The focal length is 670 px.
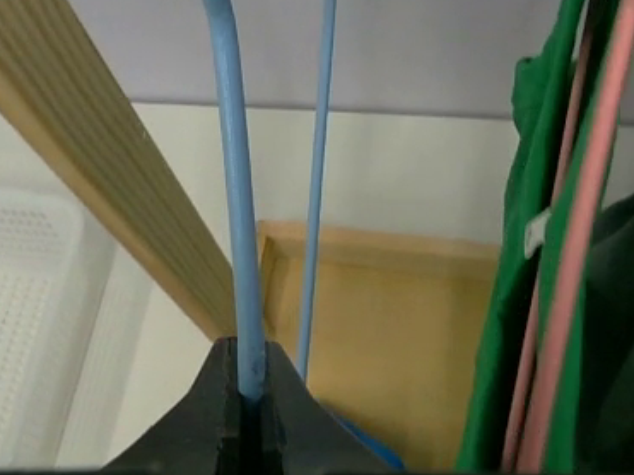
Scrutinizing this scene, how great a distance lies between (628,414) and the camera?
361mm

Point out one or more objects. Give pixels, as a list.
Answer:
- thin blue hanger (226, 108)
- pink hanger (583, 192)

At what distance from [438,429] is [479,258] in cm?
14.7

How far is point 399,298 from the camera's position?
613mm

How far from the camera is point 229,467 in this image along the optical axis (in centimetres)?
8.0

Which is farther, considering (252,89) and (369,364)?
(252,89)

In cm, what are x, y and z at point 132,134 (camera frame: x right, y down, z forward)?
(-8.3, -4.6, 29.6)

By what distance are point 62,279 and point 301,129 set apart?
29.8 cm

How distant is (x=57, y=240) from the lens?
0.63m

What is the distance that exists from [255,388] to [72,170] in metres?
0.18

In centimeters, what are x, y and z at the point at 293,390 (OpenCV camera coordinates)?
(-0.4, 2.5, 11.0)

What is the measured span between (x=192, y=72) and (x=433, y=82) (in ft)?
0.80

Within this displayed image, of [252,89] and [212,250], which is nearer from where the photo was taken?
[212,250]

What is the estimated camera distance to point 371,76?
2.175 ft

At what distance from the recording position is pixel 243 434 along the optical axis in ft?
0.31

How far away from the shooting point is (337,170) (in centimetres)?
68.9

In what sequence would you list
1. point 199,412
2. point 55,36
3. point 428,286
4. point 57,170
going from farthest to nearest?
point 428,286 → point 57,170 → point 55,36 → point 199,412

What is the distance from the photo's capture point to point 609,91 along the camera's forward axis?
0.15 m
